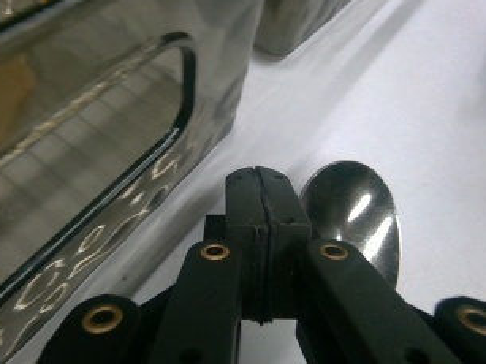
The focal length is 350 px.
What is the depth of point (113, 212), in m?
0.083
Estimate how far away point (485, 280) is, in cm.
11.2
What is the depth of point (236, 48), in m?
0.087
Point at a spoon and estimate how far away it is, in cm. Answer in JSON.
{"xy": [345, 197], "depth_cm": 9.5}
